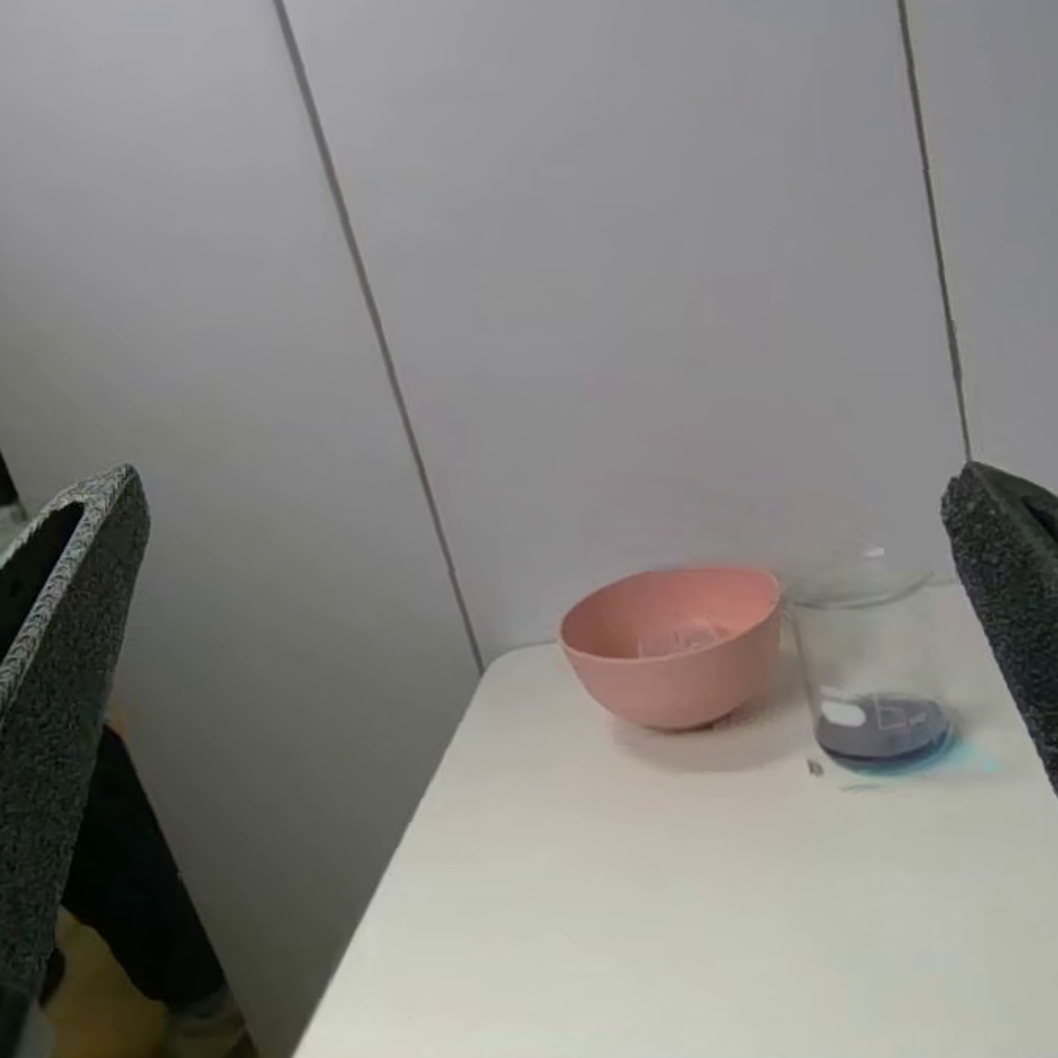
| range to the pink bowl @ x=666, y=606 | 73.1 centimetres |
| object width the pink bowl @ x=666, y=606 | 13.5 centimetres |
